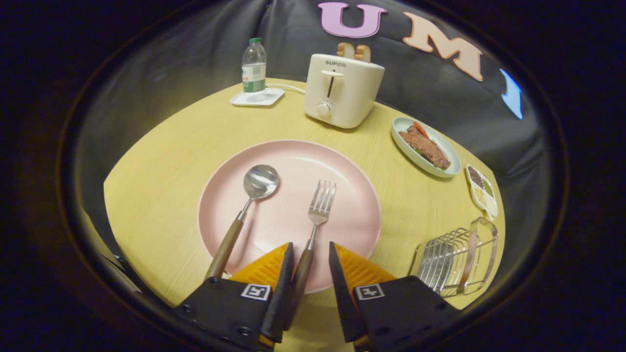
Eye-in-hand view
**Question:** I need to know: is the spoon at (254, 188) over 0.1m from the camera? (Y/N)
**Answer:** Y

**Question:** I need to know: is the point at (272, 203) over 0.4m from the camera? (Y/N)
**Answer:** N

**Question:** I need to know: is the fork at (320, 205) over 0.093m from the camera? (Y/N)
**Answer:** Y

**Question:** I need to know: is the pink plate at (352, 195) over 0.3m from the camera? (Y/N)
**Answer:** N

